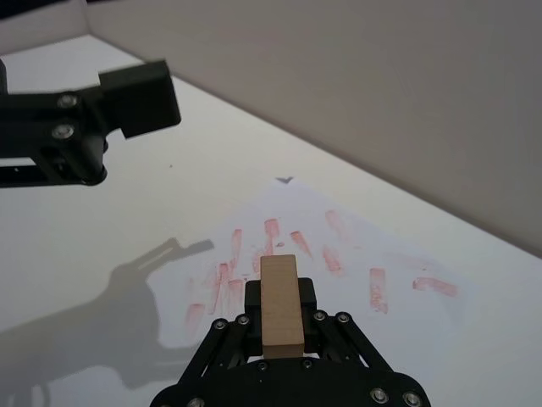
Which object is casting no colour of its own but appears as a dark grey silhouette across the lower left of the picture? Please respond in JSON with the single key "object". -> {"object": "shadow"}
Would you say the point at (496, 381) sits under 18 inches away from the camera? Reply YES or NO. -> YES
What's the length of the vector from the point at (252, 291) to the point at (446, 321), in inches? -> About 7.1 inches
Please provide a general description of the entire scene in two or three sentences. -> A black robotic gripper holds a light brown wooden block above a white surface, on which lies a sheet of white paper bearing several reddish marks. Another black mechanical part extends into view from the left, and a shadow falls across the surface. A plain, pale wall stands in the background.
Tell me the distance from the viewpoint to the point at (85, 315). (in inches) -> About 9.7 inches
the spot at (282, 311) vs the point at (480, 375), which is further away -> The point at (480, 375)
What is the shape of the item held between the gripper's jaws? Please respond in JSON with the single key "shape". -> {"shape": "rectangular block"}
